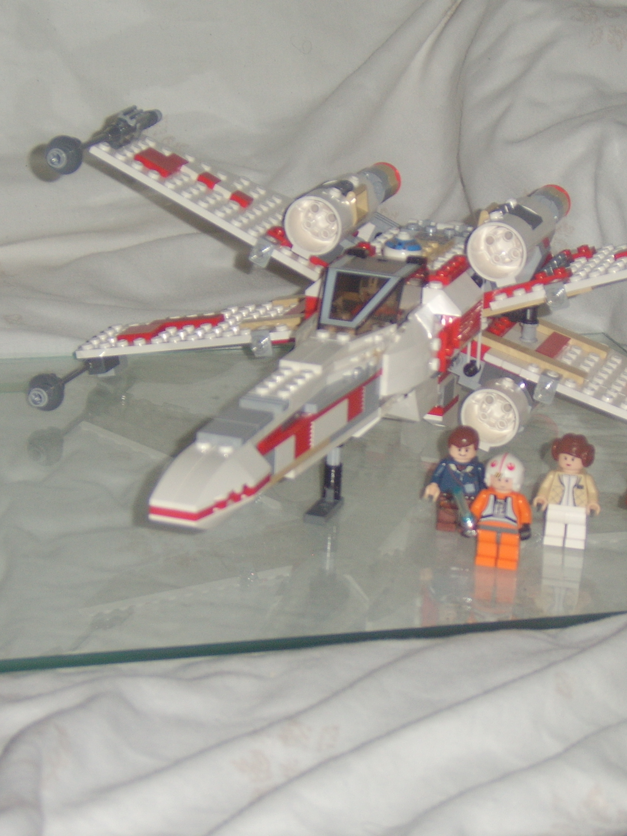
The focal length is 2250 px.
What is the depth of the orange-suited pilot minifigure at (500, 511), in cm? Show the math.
Edge pixels: (497, 455), (508, 569)
Actual size ≈ 4.2 cm
Apparent size = √((508 - 497)² + (569 - 455)²) = 115 px
Depth = focal length × actual size / apparent size = 2250 × 4.2 / 115 = 82.2 cm
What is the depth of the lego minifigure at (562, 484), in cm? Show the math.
Edge pixels: (584, 436), (546, 545)
Actual size ≈ 4.3 cm
Apparent size = √((584 - 546)² + (545 - 436)²) = 115 px
Depth = focal length × actual size / apparent size = 2250 × 4.3 / 115 = 84.1 cm
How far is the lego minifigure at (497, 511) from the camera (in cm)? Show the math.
Edge pixels: (502, 453), (502, 568)
Actual size ≈ 4.1 cm
Apparent size = 568 - 453 = 115 px
Depth = focal length × actual size / apparent size = 2250 × 4.1 / 115 = 80.2 cm
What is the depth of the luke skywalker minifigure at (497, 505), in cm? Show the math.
Edge pixels: (497, 455), (507, 569)
Actual size ≈ 4.2 cm
Apparent size = √((507 - 497)² + (569 - 455)²) = 114 px
Depth = focal length × actual size / apparent size = 2250 × 4.2 / 114 = 82.9 cm
